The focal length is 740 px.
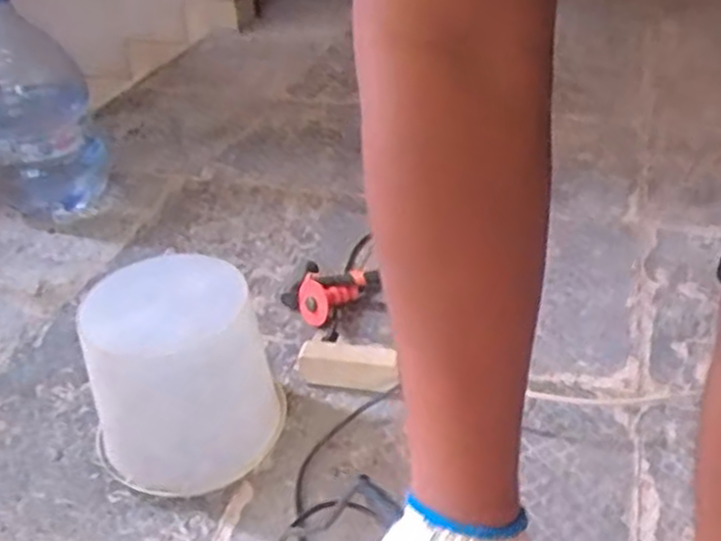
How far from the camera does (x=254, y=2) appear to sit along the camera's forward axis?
110.01 inches

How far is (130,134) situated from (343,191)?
26.98 inches

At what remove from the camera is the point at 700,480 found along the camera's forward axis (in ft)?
2.099

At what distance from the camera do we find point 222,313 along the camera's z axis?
96.9 cm

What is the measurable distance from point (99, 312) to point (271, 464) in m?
0.313

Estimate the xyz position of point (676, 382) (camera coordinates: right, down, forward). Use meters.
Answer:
(0.480, 0.170, 1.122)

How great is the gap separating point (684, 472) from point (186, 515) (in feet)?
2.158

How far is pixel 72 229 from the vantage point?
160.1 cm

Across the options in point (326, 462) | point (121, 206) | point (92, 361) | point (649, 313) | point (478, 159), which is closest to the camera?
point (478, 159)

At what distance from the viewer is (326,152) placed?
5.870ft

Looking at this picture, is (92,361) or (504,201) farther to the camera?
(92,361)

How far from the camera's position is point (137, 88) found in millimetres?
2259

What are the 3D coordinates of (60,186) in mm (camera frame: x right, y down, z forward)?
(-646, -180, 1591)

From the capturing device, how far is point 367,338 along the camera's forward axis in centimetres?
124.6

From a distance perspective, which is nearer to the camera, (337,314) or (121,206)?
(337,314)

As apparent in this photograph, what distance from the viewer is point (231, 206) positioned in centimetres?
163.9

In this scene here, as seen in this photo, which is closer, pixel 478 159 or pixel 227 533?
pixel 478 159

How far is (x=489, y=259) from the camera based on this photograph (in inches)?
13.29

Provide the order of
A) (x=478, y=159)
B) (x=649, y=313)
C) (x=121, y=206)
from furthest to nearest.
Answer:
1. (x=121, y=206)
2. (x=649, y=313)
3. (x=478, y=159)

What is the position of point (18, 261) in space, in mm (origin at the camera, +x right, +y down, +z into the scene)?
(-693, -19, 1496)

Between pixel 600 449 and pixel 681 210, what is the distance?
0.761 m

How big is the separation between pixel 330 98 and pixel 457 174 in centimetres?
171.8

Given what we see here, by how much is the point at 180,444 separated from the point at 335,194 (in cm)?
79.6
